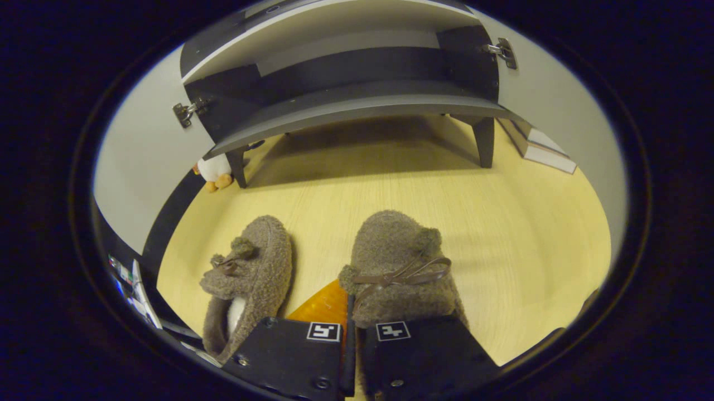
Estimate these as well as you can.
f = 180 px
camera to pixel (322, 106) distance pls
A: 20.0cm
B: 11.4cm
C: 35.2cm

A

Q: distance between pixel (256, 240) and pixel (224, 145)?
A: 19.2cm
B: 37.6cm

A

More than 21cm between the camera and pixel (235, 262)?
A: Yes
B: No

B

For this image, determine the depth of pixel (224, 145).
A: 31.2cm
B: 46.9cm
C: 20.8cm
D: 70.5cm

C

